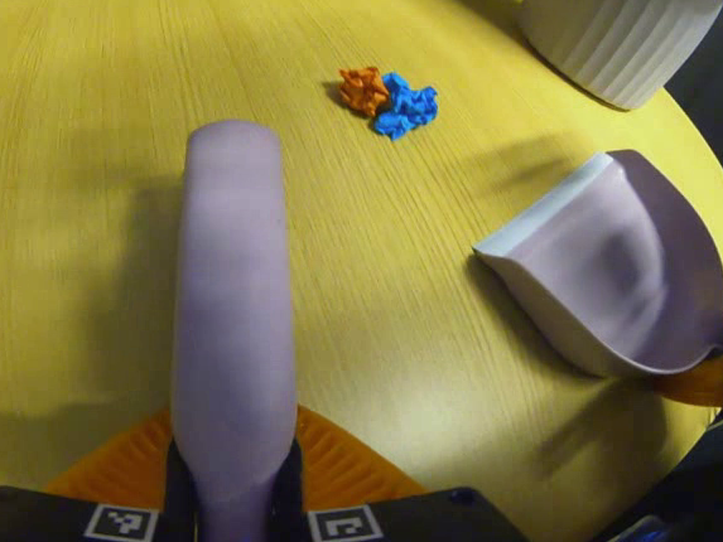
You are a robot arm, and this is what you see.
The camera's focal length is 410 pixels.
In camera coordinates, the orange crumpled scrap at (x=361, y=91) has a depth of 236 mm.
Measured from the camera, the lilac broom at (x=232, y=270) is 121 mm away.
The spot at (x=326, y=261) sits 203 mm from the camera.
